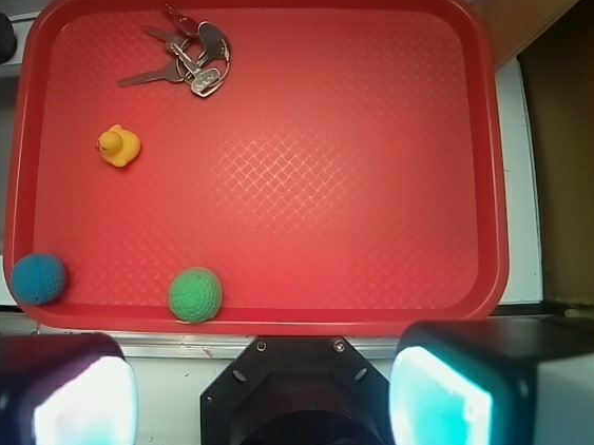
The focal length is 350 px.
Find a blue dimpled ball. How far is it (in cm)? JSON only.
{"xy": [38, 277], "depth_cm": 26.1}
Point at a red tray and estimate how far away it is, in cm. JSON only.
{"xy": [495, 182], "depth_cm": 27.3}
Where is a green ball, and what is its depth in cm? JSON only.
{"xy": [195, 293], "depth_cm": 25.0}
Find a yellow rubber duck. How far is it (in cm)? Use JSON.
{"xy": [119, 147], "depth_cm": 28.4}
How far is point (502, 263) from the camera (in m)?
0.268
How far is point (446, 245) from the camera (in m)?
0.283
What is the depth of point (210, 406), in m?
0.264
